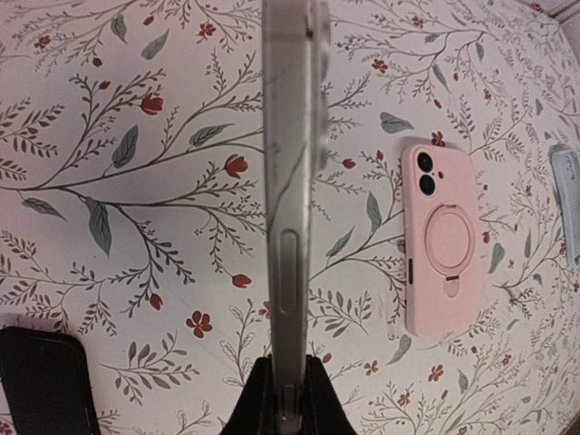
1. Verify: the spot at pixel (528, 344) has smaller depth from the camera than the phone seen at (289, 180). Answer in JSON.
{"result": false}
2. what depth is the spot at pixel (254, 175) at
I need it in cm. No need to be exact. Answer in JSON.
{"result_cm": 20}
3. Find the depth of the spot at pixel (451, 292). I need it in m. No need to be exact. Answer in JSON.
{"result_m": 0.21}
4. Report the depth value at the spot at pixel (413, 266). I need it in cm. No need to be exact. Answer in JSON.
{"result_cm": 21}
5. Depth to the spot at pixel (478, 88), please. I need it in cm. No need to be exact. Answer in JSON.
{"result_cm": 26}
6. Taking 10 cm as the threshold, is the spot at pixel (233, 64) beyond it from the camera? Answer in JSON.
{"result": true}
